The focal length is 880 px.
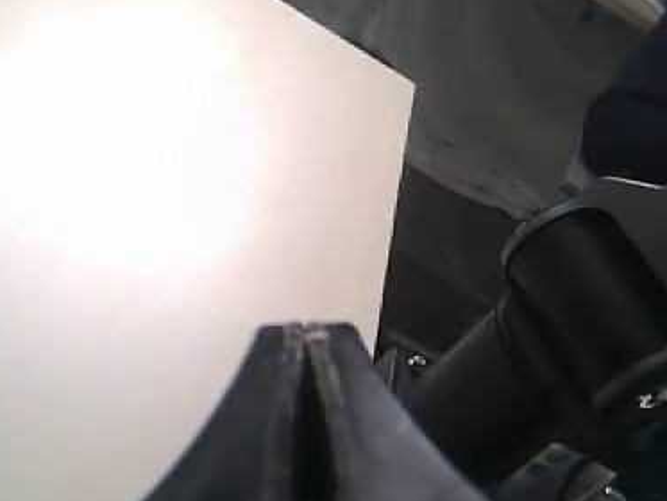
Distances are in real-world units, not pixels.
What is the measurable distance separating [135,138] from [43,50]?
90 mm

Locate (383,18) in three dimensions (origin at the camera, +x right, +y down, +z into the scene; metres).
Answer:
(0.129, -0.591, 2.210)

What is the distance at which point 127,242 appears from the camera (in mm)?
503

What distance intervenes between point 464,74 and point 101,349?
75.09 inches

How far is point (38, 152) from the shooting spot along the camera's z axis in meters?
0.512

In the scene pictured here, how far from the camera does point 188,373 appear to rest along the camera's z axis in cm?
46.4

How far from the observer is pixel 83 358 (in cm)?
43.5

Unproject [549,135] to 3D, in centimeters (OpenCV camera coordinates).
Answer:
(54.4, -29.2, 222.8)

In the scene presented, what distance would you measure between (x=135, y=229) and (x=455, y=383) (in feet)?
0.658

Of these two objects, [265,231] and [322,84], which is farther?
[322,84]

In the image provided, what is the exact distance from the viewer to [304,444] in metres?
0.101

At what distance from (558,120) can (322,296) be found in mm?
1764

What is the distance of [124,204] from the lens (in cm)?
52.2

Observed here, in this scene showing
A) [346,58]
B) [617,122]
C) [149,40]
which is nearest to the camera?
[149,40]

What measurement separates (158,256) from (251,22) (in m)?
0.326

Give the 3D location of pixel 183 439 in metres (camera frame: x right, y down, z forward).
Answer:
(-0.073, 0.090, 0.436)

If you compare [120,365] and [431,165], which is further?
[431,165]

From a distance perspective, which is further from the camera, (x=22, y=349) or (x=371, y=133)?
(x=371, y=133)

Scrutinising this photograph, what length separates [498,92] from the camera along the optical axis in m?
2.221

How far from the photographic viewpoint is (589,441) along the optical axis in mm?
435

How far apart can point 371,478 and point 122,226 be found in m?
0.448

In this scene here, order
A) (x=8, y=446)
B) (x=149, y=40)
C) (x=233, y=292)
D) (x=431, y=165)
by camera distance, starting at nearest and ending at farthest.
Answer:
(x=8, y=446) → (x=233, y=292) → (x=149, y=40) → (x=431, y=165)

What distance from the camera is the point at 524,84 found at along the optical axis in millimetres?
2182
